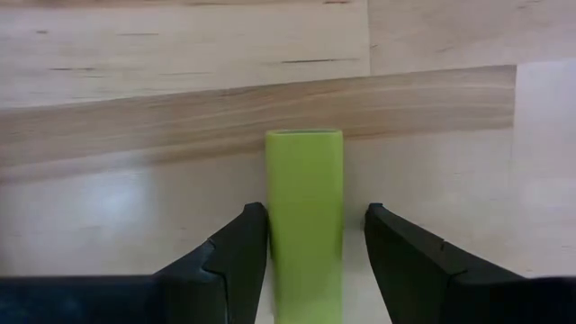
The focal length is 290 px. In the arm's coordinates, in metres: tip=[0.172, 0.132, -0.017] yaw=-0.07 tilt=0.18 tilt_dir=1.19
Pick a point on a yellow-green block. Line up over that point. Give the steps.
Yellow-green block: pixel (305, 226)
Spot straight below the gripper: (317, 215)
Gap right in the picture ≈ -0.006 m
Gap up in the picture ≈ 0.003 m
Picture right, in the arm's axes = (cos(yaw), sin(yaw)) = (cos(-0.07), sin(-0.07)) = (0.998, -0.070)
Picture up, in the arm's axes = (-sin(yaw), cos(yaw)) = (0.070, 0.998)
Move = gap right · picture right + gap up · picture up = -0.006 · (0.998, -0.070) + 0.003 · (0.070, 0.998) = (-0.006, 0.003) m
New position = tip + move = (0.172, 0.132) + (-0.006, 0.003) = (0.166, 0.135) m
Distance to move = √((-0.006)² + 0.003²) = 0.007 m
Lined up already (within 0.02 m)? 0.007 < 0.02, so yes
